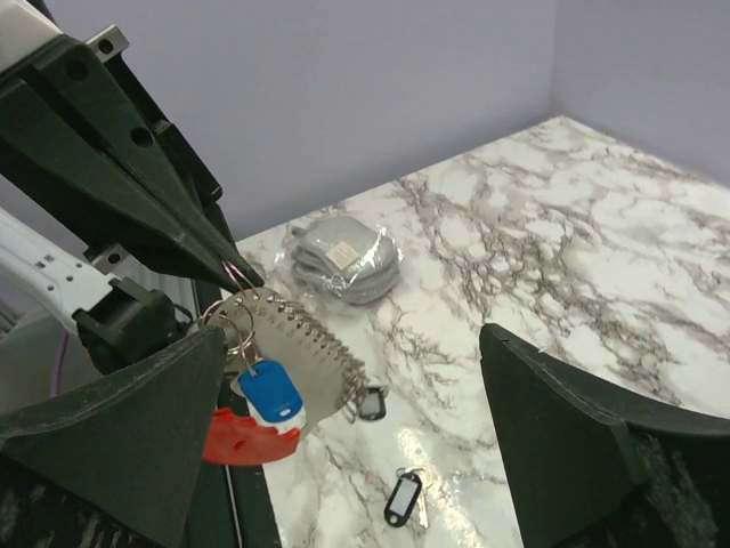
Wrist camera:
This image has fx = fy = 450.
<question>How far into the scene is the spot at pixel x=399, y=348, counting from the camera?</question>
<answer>approx. 52.4cm</answer>
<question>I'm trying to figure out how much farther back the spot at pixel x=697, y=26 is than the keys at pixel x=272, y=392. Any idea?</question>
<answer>approx. 38.8cm</answer>
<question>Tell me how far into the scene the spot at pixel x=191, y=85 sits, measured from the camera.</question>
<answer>approx. 63.1cm</answer>
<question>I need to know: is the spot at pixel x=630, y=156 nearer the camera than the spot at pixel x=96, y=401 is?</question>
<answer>no</answer>
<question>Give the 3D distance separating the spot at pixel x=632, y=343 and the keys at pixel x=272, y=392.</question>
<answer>approx. 42.0cm</answer>
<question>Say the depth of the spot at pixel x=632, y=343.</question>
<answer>approx. 47.0cm</answer>
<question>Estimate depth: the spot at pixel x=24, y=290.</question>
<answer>approx. 44.1cm</answer>
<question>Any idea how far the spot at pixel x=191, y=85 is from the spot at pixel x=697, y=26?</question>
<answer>approx. 69.4cm</answer>
